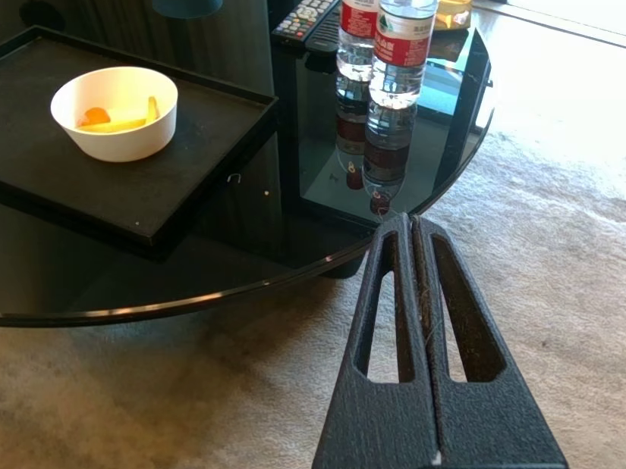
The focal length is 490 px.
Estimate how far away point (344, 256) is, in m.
0.47
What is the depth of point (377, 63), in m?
0.58
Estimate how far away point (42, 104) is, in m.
0.55
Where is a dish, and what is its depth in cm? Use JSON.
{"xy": [115, 114], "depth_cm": 53.9}
